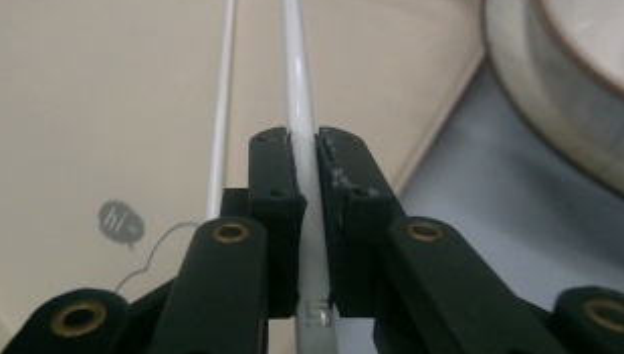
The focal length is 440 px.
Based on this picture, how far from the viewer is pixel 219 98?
0.220 metres

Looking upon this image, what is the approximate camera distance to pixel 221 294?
62mm

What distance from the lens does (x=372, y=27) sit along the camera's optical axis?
0.209m

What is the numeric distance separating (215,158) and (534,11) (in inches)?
5.45

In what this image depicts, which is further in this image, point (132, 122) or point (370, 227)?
point (132, 122)

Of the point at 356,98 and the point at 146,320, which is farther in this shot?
the point at 356,98

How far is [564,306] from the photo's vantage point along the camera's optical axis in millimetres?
65

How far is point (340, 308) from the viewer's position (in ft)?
0.287

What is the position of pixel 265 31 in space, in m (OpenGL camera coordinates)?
(-0.025, 0.076, -0.228)

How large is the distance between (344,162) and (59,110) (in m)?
0.228

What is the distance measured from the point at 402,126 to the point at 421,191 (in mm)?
28

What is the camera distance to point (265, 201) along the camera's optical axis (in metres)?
0.082

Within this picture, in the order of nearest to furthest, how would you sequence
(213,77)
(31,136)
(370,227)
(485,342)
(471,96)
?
(485,342)
(370,227)
(471,96)
(213,77)
(31,136)

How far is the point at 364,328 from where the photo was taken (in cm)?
16.6

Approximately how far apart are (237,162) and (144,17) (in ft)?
0.427

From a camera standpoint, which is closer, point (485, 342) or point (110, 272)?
point (485, 342)

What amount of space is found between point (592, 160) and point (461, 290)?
0.309 feet

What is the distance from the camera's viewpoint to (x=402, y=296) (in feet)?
0.235

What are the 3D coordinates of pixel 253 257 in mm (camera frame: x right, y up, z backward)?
(-9, -13, -70)

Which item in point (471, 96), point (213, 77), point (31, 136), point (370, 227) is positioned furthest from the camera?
point (31, 136)

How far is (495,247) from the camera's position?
0.551ft

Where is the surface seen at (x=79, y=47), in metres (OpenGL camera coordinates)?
(-0.150, 0.083, -0.271)
